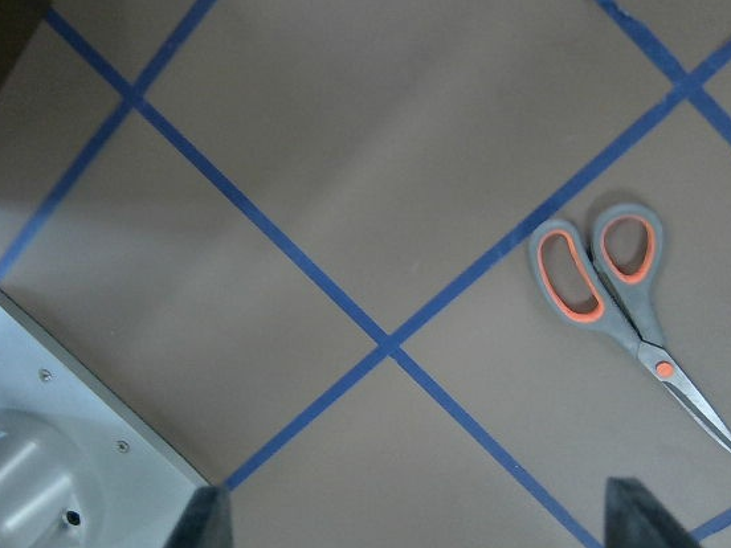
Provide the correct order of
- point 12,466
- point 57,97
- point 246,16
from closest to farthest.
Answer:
point 246,16 < point 57,97 < point 12,466

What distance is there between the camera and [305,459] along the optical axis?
0.457 metres

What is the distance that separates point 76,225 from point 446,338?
27.2 centimetres

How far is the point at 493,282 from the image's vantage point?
1.292 feet

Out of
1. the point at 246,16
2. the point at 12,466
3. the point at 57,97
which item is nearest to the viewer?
the point at 246,16

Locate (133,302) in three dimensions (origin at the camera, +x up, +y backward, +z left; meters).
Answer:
(-0.021, -0.446, 0.168)

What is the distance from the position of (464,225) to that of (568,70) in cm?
10.7

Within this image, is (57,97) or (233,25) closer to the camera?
(233,25)

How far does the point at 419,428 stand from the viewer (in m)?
0.433

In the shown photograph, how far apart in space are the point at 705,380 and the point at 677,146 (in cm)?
14.9

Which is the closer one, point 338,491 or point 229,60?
point 229,60

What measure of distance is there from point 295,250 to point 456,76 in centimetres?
15.1

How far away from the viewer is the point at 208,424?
46.4cm

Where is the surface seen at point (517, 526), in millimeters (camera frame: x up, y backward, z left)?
(-182, -441, -109)

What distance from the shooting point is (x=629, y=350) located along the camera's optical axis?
0.385 m

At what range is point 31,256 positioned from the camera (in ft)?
1.477

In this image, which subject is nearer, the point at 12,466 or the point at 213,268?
the point at 213,268

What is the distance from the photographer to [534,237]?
1.242 ft

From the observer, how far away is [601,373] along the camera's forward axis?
1.306 ft

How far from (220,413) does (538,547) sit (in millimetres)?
252

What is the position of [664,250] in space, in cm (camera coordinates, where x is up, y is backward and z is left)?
(1.4, -37.0, -18.0)

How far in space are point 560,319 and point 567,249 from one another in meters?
0.046

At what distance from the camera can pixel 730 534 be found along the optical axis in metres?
0.413
